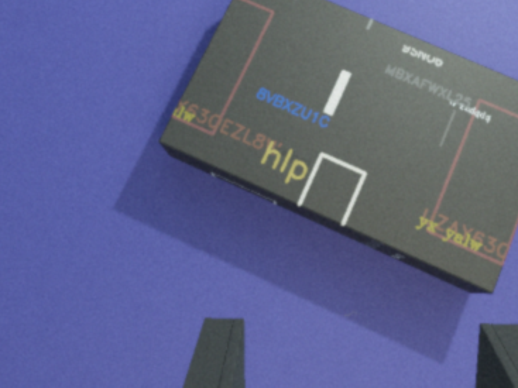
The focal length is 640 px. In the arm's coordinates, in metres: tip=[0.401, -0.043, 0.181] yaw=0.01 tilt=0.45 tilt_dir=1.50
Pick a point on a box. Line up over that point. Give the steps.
Box: pixel (364, 130)
Where the gripper would land: (303, 311)
Error right in the image ≈ 0.029 m
Error up in the image ≈ 0.094 m
Image right, in the arm's axes = (cos(yaw), sin(yaw)) = (cos(0.01), sin(0.01)) = (1.000, 0.010)
Image up, in the arm's axes = (-sin(yaw), cos(yaw)) = (-0.010, 1.000)
Move = error right × image right + error up × image up = 0.029 × (1.000, 0.010) + 0.094 × (-0.010, 1.000) = (0.028, 0.094) m
New position = tip + move = (0.401, -0.043) + (0.028, 0.094) = (0.429, 0.051) m
Distance to move = √(0.028² + 0.094²) = 0.098 m
Already lined up (within 0.02 m)? 0.098 ≥ 0.02, so no
